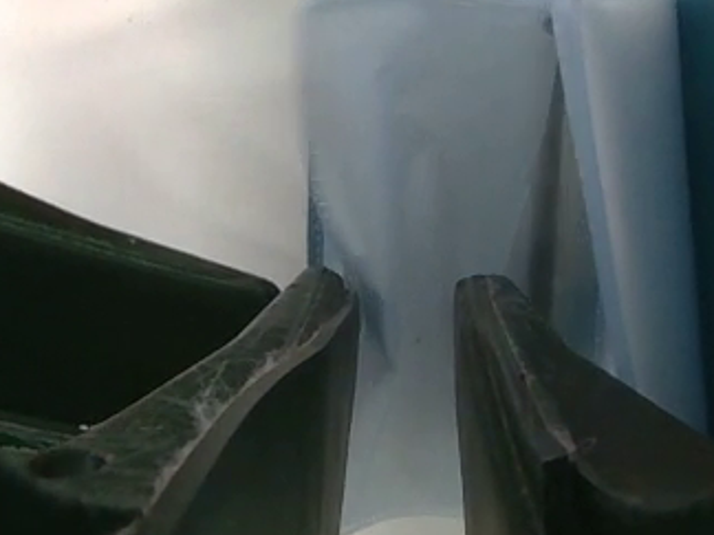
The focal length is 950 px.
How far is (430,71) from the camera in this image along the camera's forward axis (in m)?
0.142

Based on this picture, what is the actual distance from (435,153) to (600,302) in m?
0.034

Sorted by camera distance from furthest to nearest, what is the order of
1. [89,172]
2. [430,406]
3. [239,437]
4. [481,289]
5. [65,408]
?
[89,172] > [65,408] > [430,406] > [481,289] > [239,437]

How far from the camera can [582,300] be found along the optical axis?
148 mm

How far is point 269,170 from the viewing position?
9.57 inches

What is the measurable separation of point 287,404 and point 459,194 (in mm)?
59

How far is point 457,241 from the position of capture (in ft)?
0.485

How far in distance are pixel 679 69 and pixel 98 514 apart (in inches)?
4.65

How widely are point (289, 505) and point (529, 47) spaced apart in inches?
3.07

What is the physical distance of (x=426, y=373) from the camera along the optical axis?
0.506 feet

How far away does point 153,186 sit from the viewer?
288 mm

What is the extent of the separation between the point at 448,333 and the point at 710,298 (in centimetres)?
4.1

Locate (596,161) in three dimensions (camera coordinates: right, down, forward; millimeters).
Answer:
(35, -15, 134)

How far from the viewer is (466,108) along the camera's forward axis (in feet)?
0.469

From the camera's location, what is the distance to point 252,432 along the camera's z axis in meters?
0.085

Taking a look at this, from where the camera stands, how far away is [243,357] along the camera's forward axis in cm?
10.5

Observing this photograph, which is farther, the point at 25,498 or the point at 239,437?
the point at 239,437

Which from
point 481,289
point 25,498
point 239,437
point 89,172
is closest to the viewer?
point 25,498

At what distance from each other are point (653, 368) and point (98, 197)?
0.222m

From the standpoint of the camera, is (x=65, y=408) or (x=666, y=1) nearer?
(x=666, y=1)

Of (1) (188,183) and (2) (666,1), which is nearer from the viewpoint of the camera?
(2) (666,1)

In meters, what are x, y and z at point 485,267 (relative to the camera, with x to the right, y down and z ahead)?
(0.020, 0.000, 0.149)

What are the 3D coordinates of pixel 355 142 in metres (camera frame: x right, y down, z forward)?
(0.000, -0.020, 0.146)
